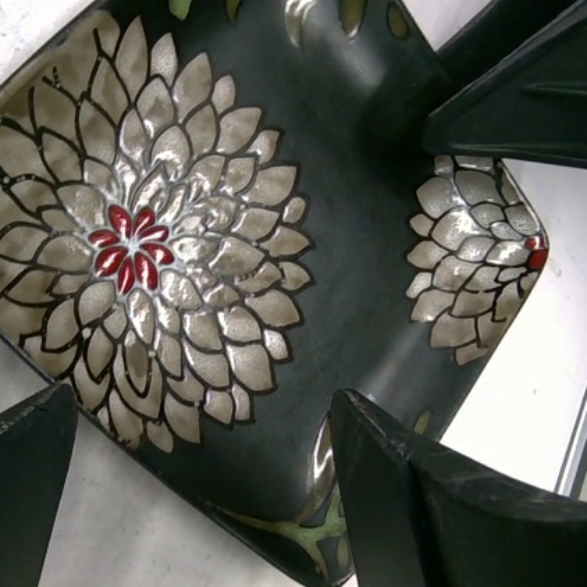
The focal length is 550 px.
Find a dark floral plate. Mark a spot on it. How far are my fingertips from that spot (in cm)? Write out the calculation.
Where the fingertips would meet: at (200, 400), depth ≈ 14.9 cm
Dark floral plate: at (189, 212), depth ≈ 18.9 cm
Ahead = object depth - fingertip depth = 18.9 - 14.9 = 4.0 cm
Right of the fingertips ≈ -0.5 cm
Down from the fingertips ≈ -6.1 cm
Total distance = √(ahead² + right² + down²) = √(4.0² + (-0.5)² + (-6.1)²) = 7.3 cm
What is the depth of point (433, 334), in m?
0.23
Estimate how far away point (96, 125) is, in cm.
16.8
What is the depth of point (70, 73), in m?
0.16
